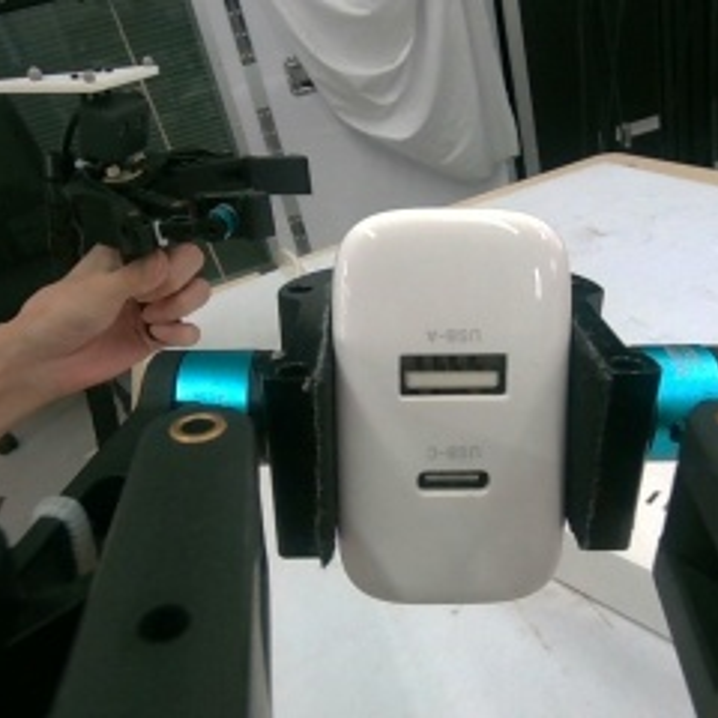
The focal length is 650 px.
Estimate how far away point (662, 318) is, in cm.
39.0
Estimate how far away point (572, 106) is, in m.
1.767
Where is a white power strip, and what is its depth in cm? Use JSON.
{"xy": [608, 575], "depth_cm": 21.8}
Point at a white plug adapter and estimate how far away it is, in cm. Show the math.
Pixel: (450, 306)
Edge pixels: (451, 210), (451, 602)
Apparent span = 602 - 210 = 392 px
True span ≈ 5.9 cm
Distance from the camera = focal length * true span / apparent span = 650 * 5.9 / 392 = 9.8 cm
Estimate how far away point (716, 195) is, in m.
0.539
